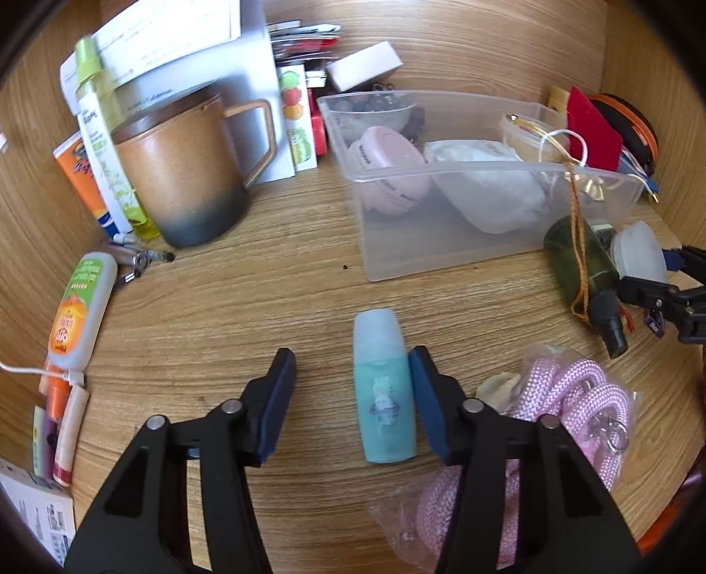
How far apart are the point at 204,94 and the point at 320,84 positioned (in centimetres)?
11.0

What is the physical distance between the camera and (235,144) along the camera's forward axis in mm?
192

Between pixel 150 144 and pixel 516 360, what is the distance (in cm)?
24.6

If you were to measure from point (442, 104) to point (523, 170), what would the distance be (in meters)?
0.157

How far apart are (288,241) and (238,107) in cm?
10.9

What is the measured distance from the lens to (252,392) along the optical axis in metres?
0.084

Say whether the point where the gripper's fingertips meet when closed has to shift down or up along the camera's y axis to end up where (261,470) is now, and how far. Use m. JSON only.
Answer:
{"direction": "down", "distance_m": 0.049}

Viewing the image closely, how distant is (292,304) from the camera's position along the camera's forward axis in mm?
152

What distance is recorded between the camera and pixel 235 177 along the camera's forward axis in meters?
0.183

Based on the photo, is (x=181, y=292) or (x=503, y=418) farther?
(x=181, y=292)

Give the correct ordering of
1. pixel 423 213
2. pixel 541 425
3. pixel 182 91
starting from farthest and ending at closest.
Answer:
1. pixel 182 91
2. pixel 423 213
3. pixel 541 425

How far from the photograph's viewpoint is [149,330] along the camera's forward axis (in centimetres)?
14.4

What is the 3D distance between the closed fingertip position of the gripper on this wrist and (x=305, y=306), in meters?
0.040

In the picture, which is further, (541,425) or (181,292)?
(181,292)

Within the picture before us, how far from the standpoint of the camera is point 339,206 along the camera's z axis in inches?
8.16

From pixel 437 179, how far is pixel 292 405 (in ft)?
0.398

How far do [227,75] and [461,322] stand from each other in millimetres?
248

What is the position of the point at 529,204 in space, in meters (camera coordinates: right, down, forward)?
(0.102, -0.046, 0.127)

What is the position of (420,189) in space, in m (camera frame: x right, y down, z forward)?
(0.029, -0.041, 0.110)

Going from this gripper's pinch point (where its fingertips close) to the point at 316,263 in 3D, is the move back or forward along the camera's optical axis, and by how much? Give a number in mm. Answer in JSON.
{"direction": "forward", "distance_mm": 40}

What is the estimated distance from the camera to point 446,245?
0.476 ft

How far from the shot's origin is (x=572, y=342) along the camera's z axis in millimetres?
121

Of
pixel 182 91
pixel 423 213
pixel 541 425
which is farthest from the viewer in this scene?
pixel 182 91

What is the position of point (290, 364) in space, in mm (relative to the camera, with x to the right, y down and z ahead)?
(-26, 33, 109)

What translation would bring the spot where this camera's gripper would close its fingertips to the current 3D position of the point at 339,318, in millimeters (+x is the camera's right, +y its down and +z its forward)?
(-6, -17, 15)

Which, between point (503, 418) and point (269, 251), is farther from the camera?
point (269, 251)

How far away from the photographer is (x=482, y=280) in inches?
6.09
